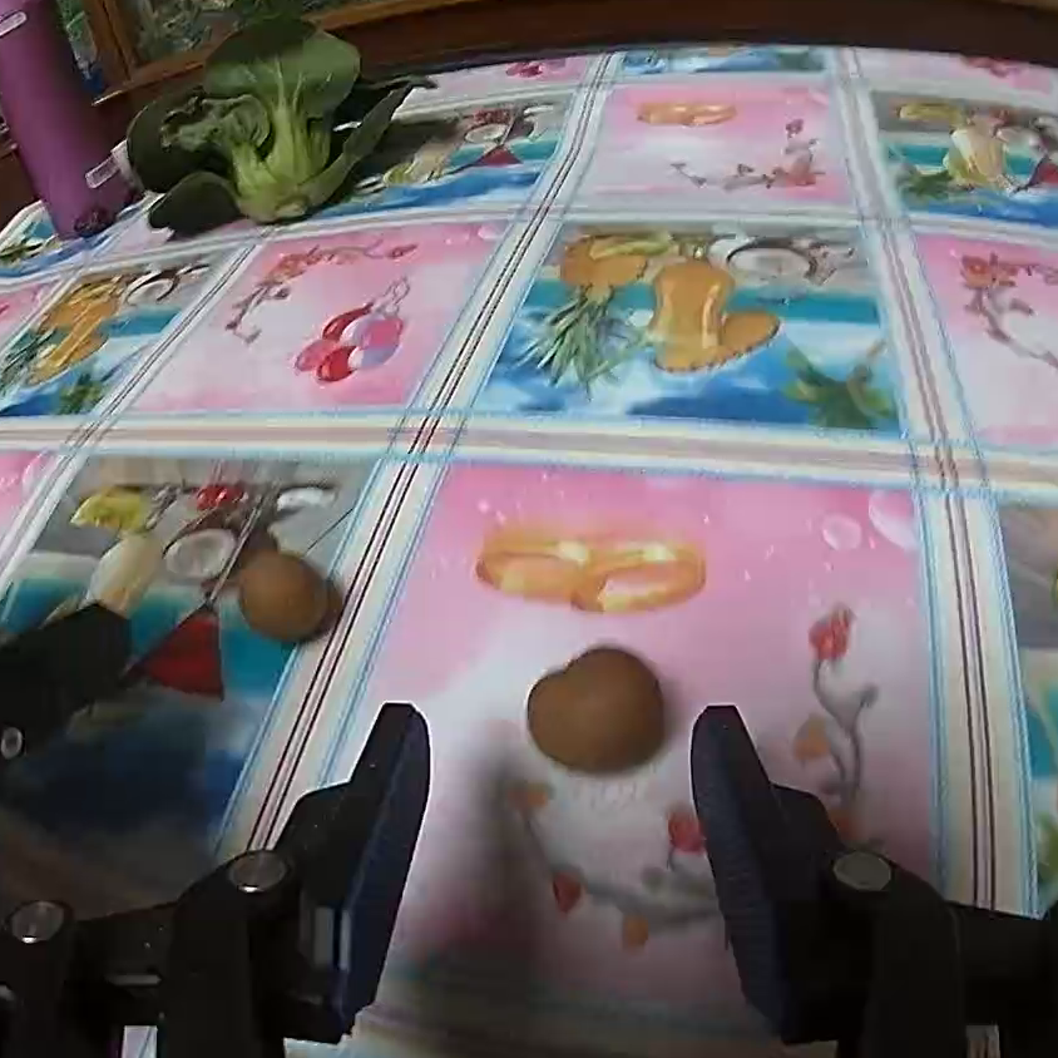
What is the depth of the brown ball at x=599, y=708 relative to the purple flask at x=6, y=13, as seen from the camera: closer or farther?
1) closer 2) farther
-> 1
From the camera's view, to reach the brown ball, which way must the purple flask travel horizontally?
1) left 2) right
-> 2
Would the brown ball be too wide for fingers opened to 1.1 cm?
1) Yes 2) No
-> 1
